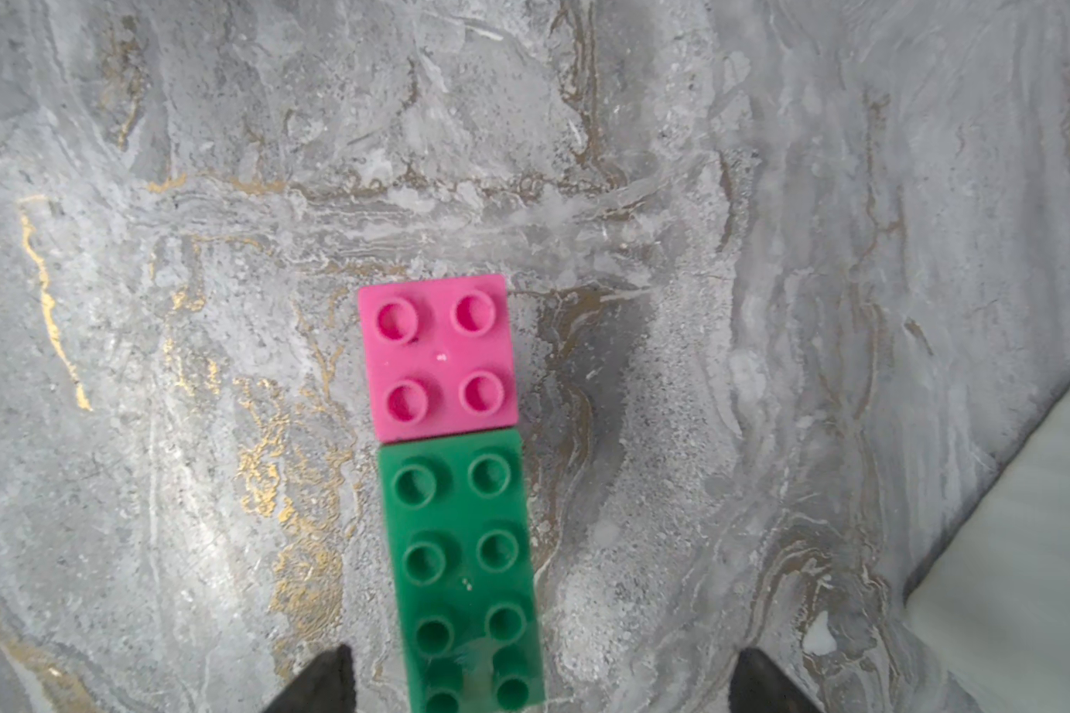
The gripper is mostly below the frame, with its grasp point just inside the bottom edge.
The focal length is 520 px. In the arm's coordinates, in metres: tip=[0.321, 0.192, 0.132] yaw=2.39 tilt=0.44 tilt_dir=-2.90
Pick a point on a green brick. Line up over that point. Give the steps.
Green brick: at (465, 574)
Where the gripper would land: (520, 610)
Offset right in the image ≈ -0.012 m
Offset up in the image ≈ 0.009 m
Image right, in the arm's axes = (cos(yaw), sin(yaw)) = (cos(2.39), sin(2.39)) = (-0.731, 0.683)
Image up, in the arm's axes = (-sin(yaw), cos(yaw)) = (-0.683, -0.731)
Move = offset right · image right + offset up · image up = -0.012 · (-0.731, 0.683) + 0.009 · (-0.683, -0.731) = (0.003, -0.015) m
Goal = tip + move = (0.321, 0.192) + (0.003, -0.015) = (0.324, 0.177) m
Length of the move = √(0.003² + (-0.015)²) = 0.015 m
Lined up before moving (within 0.02 m)? 0.015 < 0.02, so yes
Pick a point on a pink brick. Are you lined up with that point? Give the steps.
Pink brick: at (439, 356)
Where the gripper would land: (520, 610)
Offset right in the image ≈ -0.017 m
Offset up in the image ≈ 0.055 m
Image right, in the arm's axes = (cos(yaw), sin(yaw)) = (cos(2.39), sin(2.39)) = (-0.731, 0.683)
Image up, in the arm's axes = (-sin(yaw), cos(yaw)) = (-0.683, -0.731)
Move = offset right · image right + offset up · image up = -0.017 · (-0.731, 0.683) + 0.055 · (-0.683, -0.731) = (-0.025, -0.052) m
Goal = tip + move = (0.321, 0.192) + (-0.025, -0.052) = (0.296, 0.140) m
Length of the move = √((-0.025)² + (-0.052)²) = 0.058 m
Lined up (within 0.02 m)? 0.058 ≥ 0.02, so no
